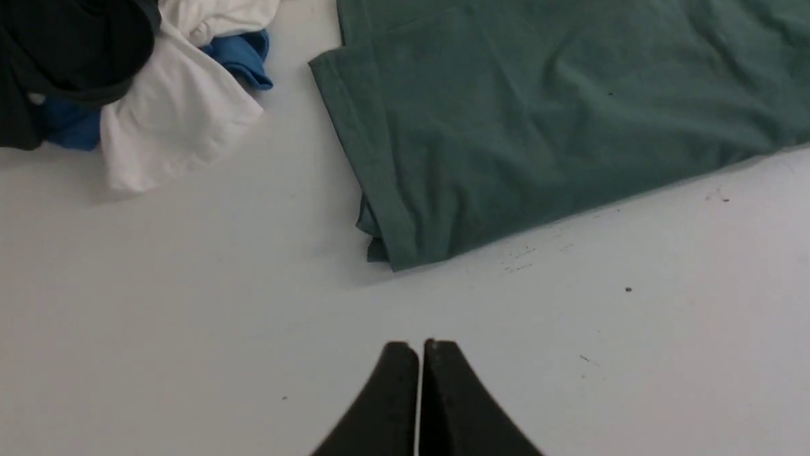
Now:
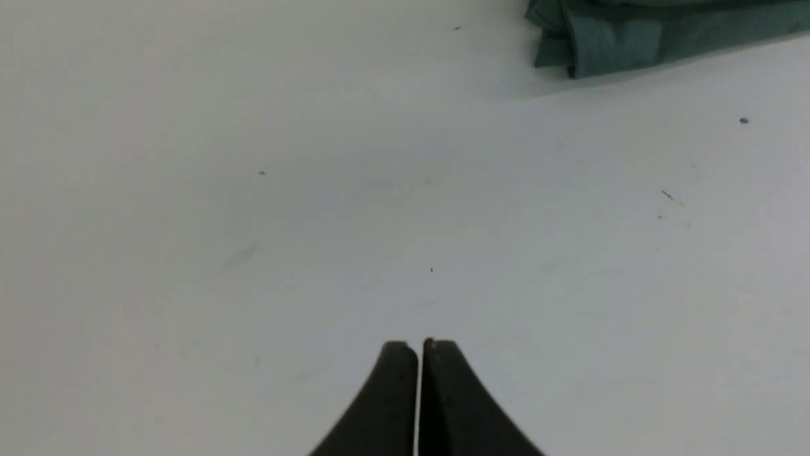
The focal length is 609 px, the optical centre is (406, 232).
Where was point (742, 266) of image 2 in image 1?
[648, 407]
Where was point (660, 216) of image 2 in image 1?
[584, 379]
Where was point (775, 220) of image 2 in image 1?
[666, 365]
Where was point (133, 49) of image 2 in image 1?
[159, 317]
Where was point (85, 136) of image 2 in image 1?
[139, 399]
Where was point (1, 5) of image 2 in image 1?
[41, 297]
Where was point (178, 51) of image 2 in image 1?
[195, 311]
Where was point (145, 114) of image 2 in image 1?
[182, 370]
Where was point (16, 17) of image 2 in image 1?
[57, 306]
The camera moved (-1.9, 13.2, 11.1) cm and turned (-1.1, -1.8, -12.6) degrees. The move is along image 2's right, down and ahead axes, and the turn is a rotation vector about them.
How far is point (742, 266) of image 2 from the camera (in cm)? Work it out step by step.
Match in image 1: (648, 407)
Lens distortion: small
Without the rotation = (648, 407) rotated by (1.1, 1.8, 12.6) degrees = (625, 447)
Disparity in y = 447 - 266 = 181 px
Pixels from centre = 447 - 232 = 215 px
Depth = (focal length * move down - pixels from centre * move ahead) / disparity = (609 * 13.2 - 215 * 11.1) / 181 = (8038.8 - 2386.5) / 181 = 5652.3 / 181 = 31.2 cm
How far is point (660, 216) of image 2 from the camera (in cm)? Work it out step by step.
Match in image 1: (584, 379)
Lens distortion: small
Without the rotation = (584, 379) rotated by (1.1, 1.8, 12.6) degrees = (568, 405)
Disparity in y = 405 - 216 = 189 px
Pixels from centre = 405 - 232 = 173 px
Depth = (focal length * move down - pixels from centre * move ahead) / disparity = (609 * 13.2 - 173 * 11.1) / 189 = (8038.8 - 1920.3) / 189 = 6118.5 / 189 = 32.4 cm
